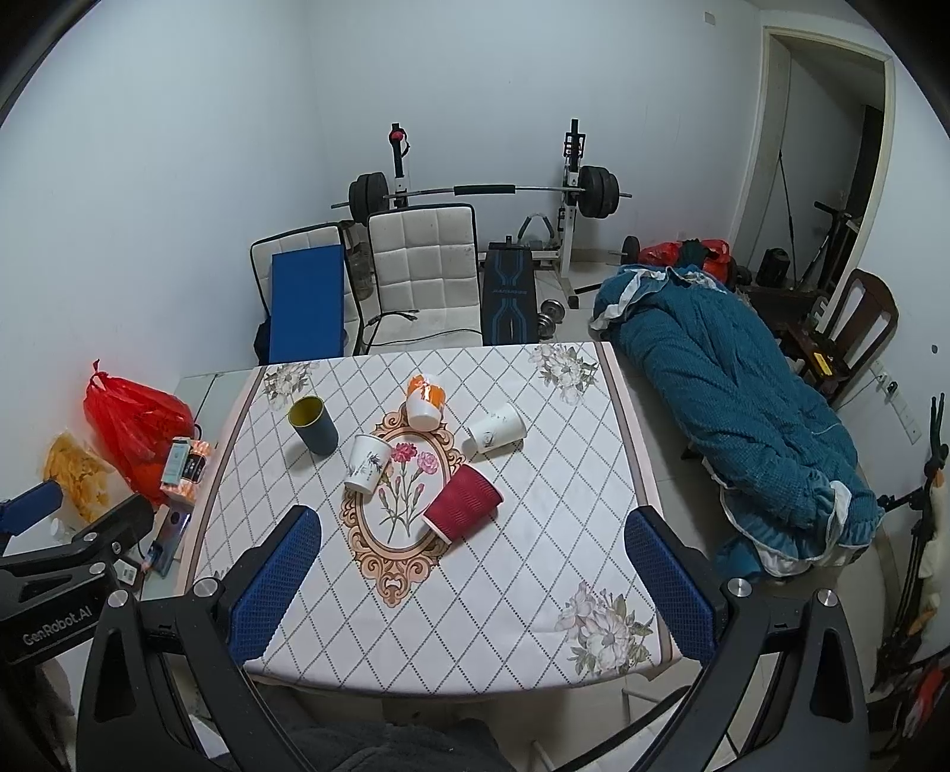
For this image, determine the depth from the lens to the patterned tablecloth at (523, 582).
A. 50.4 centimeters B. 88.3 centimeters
A.
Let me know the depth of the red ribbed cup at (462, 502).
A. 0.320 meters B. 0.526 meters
B.
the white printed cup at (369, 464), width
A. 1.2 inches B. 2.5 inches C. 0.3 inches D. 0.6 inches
B.
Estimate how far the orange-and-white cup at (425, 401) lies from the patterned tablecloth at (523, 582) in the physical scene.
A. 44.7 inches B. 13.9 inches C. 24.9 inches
B.
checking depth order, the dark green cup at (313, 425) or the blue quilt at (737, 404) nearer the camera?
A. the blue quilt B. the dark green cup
B.
